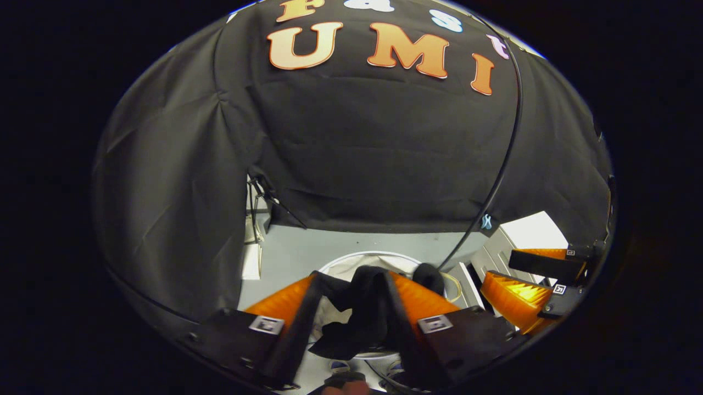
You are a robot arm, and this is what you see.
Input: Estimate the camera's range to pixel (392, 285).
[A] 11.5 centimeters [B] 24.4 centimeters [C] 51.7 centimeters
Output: [A]
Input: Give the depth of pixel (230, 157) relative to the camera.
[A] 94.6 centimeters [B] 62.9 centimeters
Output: [B]
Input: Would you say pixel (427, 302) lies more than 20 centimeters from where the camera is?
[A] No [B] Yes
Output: [A]
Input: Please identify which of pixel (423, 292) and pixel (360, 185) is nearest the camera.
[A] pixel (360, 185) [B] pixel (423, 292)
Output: [B]
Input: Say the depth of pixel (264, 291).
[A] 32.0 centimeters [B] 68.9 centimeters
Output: [B]
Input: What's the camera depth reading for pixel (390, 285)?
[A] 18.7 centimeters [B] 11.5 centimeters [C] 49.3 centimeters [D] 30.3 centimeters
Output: [B]
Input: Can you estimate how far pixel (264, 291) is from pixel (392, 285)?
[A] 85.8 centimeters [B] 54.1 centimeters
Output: [A]
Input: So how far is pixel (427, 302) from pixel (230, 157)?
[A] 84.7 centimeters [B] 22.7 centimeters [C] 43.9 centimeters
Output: [A]
